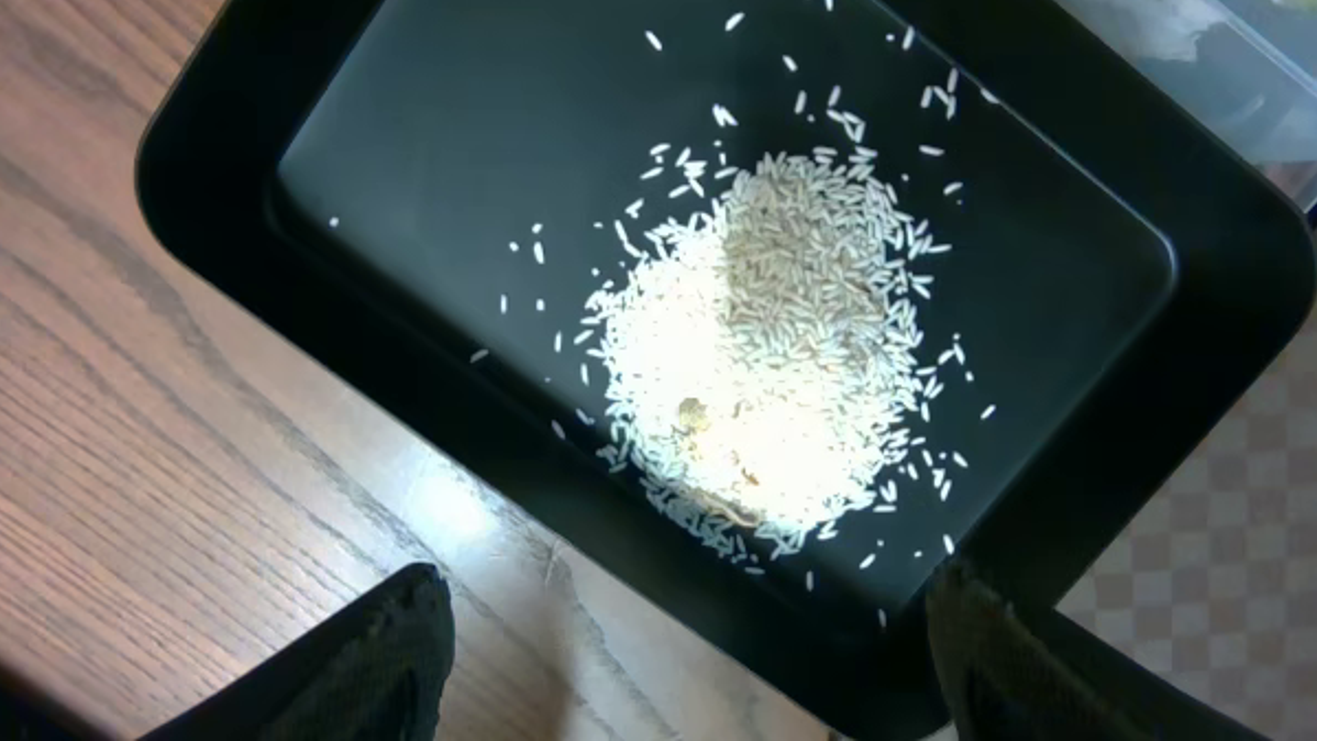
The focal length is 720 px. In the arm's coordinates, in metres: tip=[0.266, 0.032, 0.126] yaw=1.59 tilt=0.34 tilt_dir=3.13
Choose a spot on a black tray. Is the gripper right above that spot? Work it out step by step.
Black tray: pixel (344, 194)
Going straight down, the gripper lands at: (677, 403)
Gap right in the picture ≈ -0.105 m
Gap up in the picture ≈ 0.064 m
Picture right, in the arm's axes = (cos(yaw), sin(yaw)) = (cos(1.59), sin(1.59)) = (-0.019, 1.000)
Picture up, in the arm's axes = (-sin(yaw), cos(yaw)) = (-1.000, -0.019)
Move = gap right × picture right + gap up × picture up = -0.105 × (-0.019, 1.000) + 0.064 × (-1.000, -0.019) = (-0.062, -0.106) m
Goal = tip + move = (0.266, 0.032) + (-0.062, -0.106) = (0.204, -0.074) m
Length of the move = √((-0.062)² + (-0.106)²) = 0.123 m
Lined up (within 0.02 m)? 0.123 ≥ 0.02, so no
